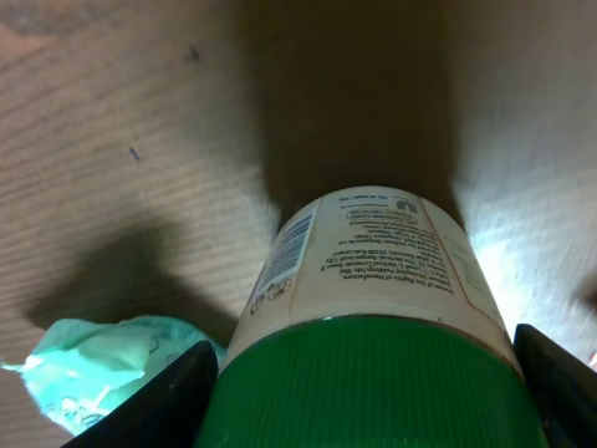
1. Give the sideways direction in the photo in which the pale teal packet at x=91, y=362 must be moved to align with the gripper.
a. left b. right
b
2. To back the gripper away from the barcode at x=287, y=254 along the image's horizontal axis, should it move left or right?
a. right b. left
a
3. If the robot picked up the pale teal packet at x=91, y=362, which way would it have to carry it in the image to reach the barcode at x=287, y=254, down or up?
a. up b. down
a
